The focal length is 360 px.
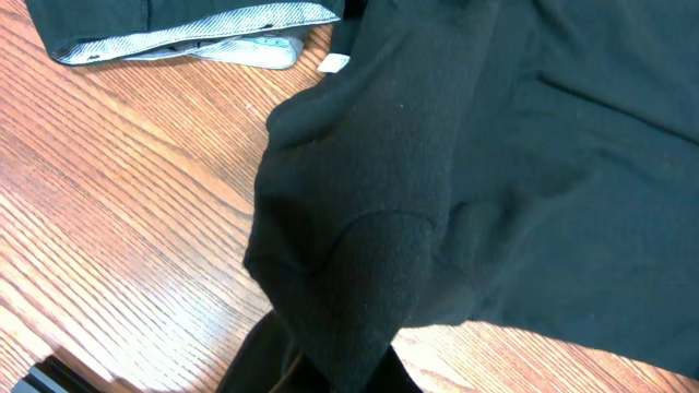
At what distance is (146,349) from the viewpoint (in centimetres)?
30.5

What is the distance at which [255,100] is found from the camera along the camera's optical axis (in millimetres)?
319

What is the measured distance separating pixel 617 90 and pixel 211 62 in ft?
1.161

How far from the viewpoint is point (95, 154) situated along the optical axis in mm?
307

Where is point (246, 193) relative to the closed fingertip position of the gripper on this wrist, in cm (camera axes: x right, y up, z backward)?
(-9.2, 3.7, -22.1)

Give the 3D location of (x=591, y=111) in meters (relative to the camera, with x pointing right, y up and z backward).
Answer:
(0.208, 0.074, -0.304)

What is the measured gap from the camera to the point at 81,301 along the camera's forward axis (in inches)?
11.92

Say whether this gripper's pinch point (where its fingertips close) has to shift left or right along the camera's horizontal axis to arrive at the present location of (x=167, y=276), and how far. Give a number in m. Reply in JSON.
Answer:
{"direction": "left", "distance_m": 0.159}

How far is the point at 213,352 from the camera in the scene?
12.17 inches

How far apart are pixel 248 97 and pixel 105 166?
13.8 centimetres

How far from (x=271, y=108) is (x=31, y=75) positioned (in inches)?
8.21

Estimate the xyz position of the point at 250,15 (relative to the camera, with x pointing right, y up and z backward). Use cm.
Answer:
(-7.3, 13.4, -25.9)

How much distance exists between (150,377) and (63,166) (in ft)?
0.649

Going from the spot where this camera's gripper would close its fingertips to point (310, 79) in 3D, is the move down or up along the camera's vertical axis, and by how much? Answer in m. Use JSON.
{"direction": "up", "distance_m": 0.142}

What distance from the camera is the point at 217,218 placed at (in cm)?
31.3

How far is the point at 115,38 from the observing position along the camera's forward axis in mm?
269

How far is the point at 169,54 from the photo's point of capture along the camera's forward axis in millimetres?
303

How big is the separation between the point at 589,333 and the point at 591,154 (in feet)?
0.525

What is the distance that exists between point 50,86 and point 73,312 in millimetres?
198

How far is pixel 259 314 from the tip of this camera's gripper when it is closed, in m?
0.242

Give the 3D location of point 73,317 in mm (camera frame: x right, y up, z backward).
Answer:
(-238, -103, -302)

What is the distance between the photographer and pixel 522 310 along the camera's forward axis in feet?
1.031
